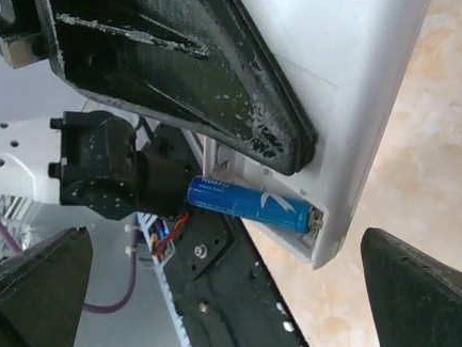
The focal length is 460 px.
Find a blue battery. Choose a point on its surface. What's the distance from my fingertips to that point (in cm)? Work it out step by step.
Where the fingertips would meet: at (222, 238), depth ≈ 14.9 cm
Blue battery: at (217, 195), depth ≈ 15.0 cm
Ahead = object depth - fingertip depth = 15.0 - 14.9 = 0.1 cm
Right of the fingertips ≈ -0.2 cm
Down from the fingertips ≈ -1.4 cm
Total distance = √(ahead² + right² + down²) = √(0.1² + (-0.2)² + (-1.4)²) = 1.4 cm
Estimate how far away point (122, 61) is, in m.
0.144
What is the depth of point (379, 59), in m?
0.093
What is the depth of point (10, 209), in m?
0.808
